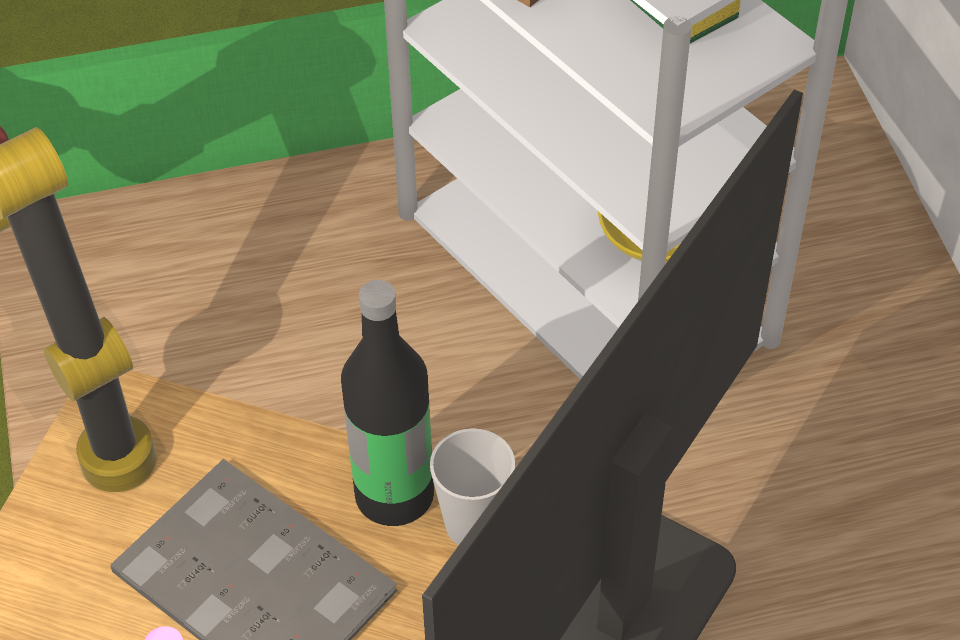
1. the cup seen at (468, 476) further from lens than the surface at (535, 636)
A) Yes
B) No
A)
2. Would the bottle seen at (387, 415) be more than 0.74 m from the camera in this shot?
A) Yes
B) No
A)
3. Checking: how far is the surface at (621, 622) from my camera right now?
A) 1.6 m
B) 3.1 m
A)
